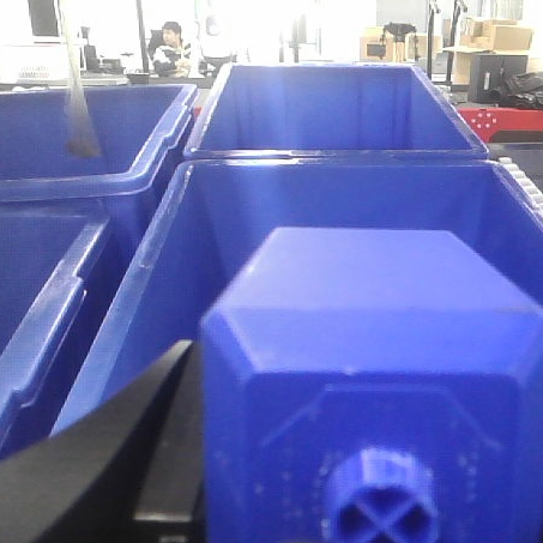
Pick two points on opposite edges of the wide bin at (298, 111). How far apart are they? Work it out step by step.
Real span: about 34.3 cm
Edges: (203, 111), (454, 111)
Apparent span = 454 - 203 = 251 px
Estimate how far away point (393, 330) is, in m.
0.073
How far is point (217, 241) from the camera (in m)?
0.660
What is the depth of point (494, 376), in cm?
6.5
